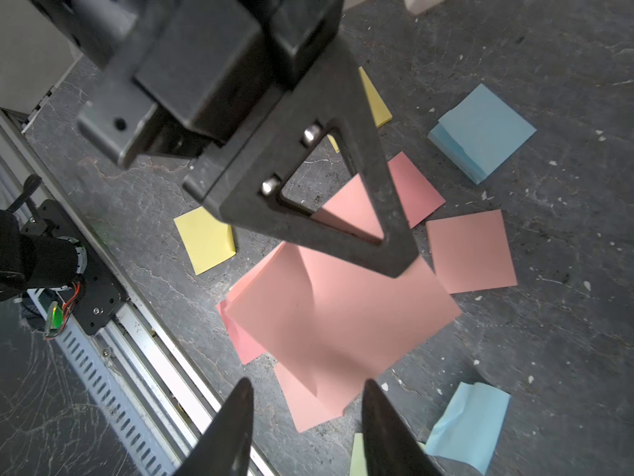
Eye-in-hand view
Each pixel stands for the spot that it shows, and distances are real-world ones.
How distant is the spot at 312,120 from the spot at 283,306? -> 7.4 cm
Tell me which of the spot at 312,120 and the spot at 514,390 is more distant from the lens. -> the spot at 514,390
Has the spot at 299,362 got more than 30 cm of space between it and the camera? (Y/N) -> N
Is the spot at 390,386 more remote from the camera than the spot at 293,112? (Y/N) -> Y
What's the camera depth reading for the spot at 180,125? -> 7.3 cm
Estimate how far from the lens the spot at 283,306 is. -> 12.0 cm
